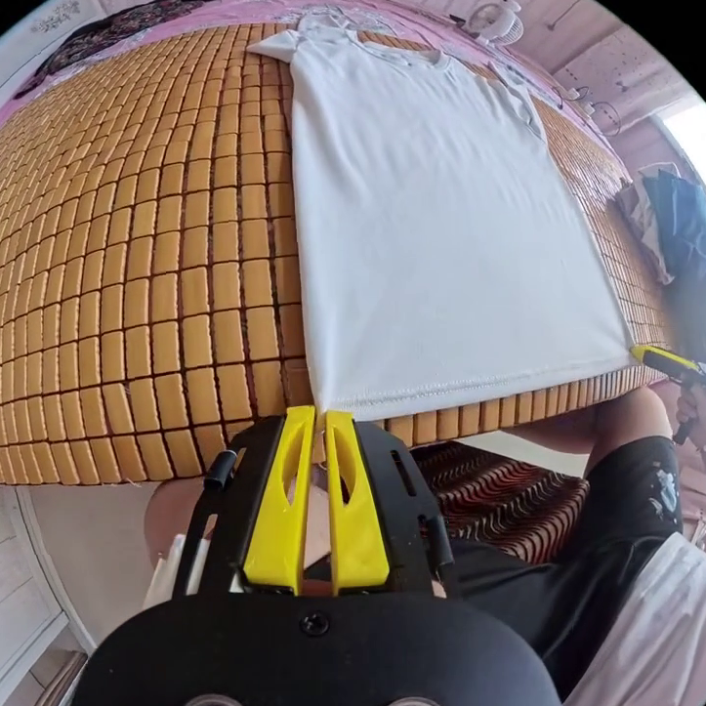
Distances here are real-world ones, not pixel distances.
* **the spot at column 95, row 319 → the spot at column 183, row 274 length:** 9.5cm
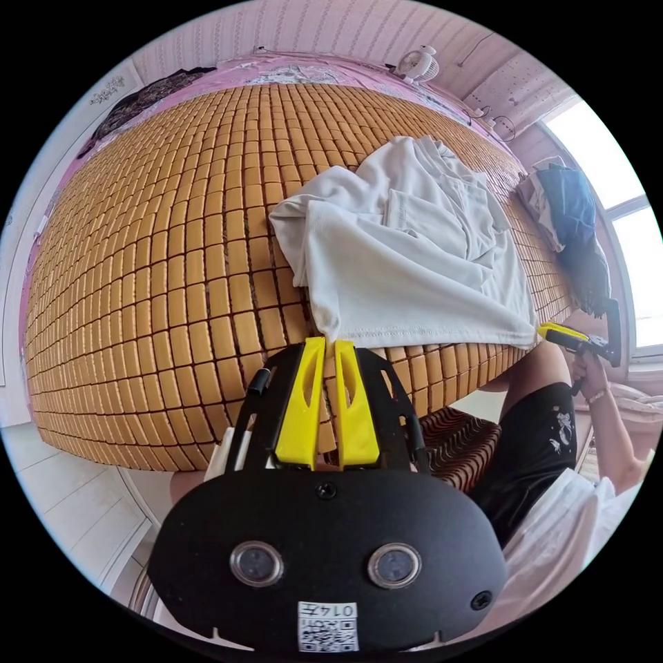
* **the spot at column 303, row 230 → the spot at column 452, row 218 length:** 21.6cm
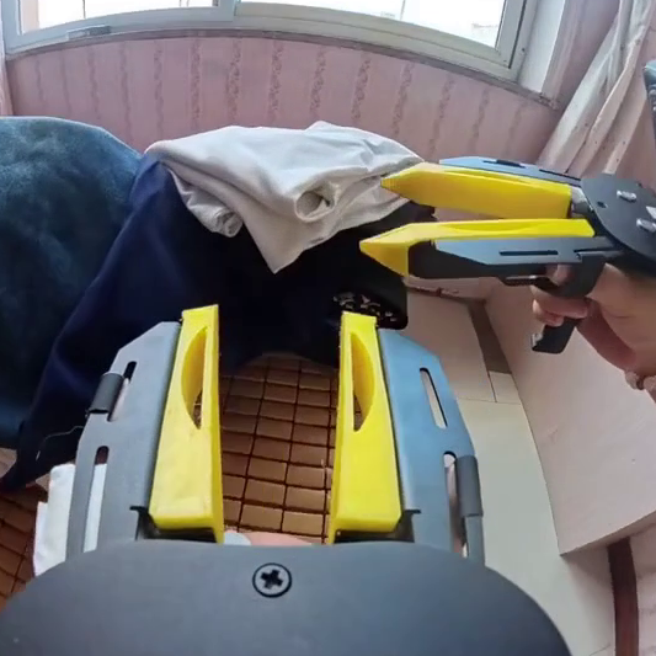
* **the spot at column 577, row 419 → the spot at column 508, row 63 length:** 127.5cm
